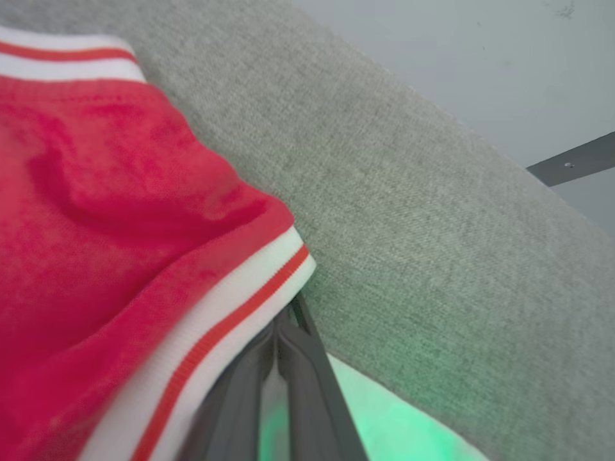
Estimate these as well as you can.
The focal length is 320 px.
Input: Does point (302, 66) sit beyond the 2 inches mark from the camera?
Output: yes
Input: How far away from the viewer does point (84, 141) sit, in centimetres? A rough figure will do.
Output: ~8 centimetres
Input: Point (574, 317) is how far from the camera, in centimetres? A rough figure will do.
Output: ~13 centimetres
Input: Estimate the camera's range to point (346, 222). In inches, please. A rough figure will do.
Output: ~4 inches
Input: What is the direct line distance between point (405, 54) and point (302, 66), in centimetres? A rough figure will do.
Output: ~23 centimetres
